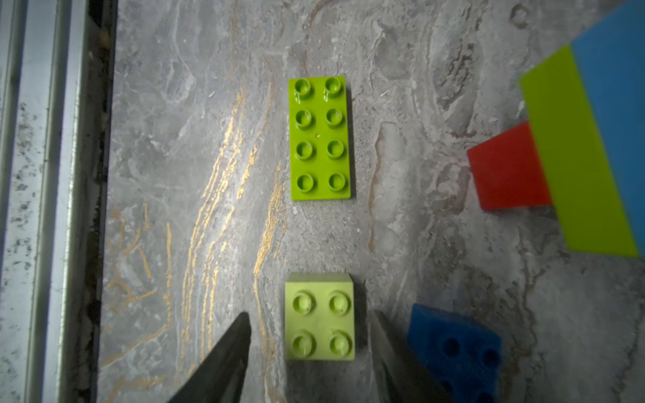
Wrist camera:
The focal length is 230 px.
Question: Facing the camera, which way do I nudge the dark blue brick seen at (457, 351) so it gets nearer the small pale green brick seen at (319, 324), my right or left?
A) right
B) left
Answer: A) right

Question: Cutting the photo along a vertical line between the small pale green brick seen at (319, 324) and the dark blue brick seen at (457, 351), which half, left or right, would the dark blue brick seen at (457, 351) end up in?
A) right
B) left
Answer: A) right

